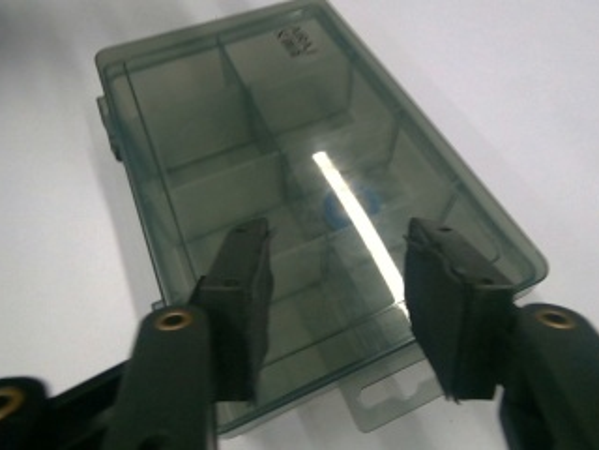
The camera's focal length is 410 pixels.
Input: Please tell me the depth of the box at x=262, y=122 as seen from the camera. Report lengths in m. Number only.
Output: 0.231
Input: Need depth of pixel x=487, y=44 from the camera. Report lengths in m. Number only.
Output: 0.285
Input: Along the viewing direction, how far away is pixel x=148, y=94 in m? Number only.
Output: 0.232
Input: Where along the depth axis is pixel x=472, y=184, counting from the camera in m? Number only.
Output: 0.172
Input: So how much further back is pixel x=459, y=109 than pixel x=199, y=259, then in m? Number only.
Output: 0.049
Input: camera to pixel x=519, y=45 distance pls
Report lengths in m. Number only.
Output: 0.283
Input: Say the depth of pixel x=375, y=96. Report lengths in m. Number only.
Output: 0.216
